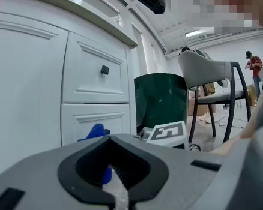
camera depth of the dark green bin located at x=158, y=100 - 911 millimeters
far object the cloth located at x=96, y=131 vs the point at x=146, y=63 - The point at x=146, y=63
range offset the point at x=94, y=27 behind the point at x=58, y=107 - 83 millimeters
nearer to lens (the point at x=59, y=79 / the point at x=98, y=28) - The point at x=59, y=79
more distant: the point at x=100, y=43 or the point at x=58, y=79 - The point at x=100, y=43
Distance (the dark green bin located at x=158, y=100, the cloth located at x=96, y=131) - 811 millimeters
